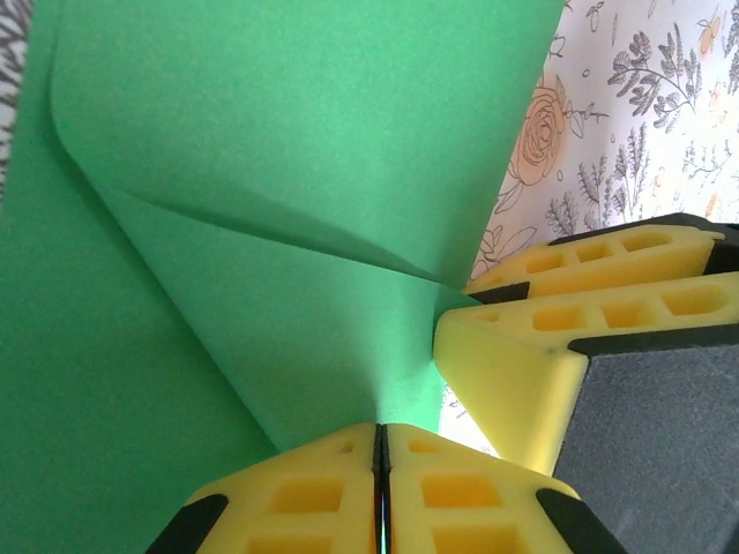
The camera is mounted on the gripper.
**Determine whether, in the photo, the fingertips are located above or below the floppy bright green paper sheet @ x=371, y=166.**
Below.

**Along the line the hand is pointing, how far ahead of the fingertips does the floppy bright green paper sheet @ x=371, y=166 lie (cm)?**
Roughly 1.1 cm.

